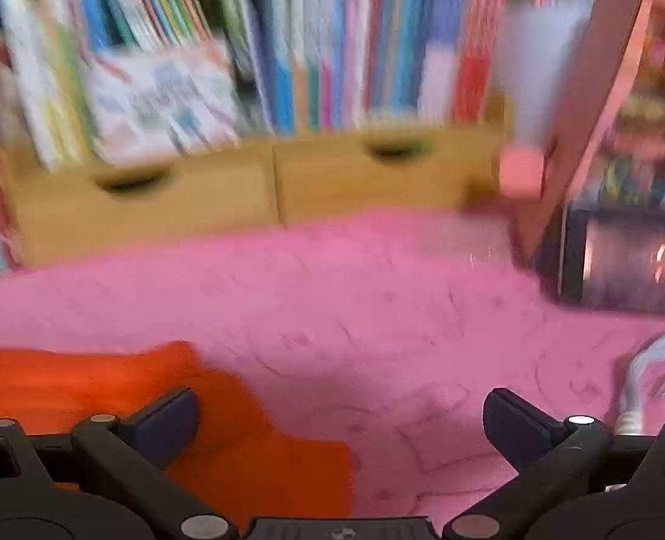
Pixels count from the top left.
Prompt: How much distance separates the camera from the surface at (530, 501)? Round it.
Response: 6 cm

Prompt: Less than 100 cm from the camera: is that where the surface at (424, 109) is? Write 1 for yes and 0 for no.
Response: 1

Prompt: The surface at (466, 451) from the surface at (373, 470), distance? Round it.
Response: 4 cm

Prompt: Checking: how far is the surface at (21, 527) from the surface at (537, 241)? Round it.
Response: 31 cm

Prompt: From the camera, how far is the surface at (537, 241)? Round it.
Response: 29 cm

Prompt: I'd like to know which is nearer the camera: the surface at (83, 109) or the surface at (21, 527).
Response: the surface at (21, 527)

Prompt: Quick one: depth of the surface at (373, 470)? Round it.
Response: 17 cm

Prompt: Camera-to-surface at (466, 451) range? Round it.
Response: 17 cm

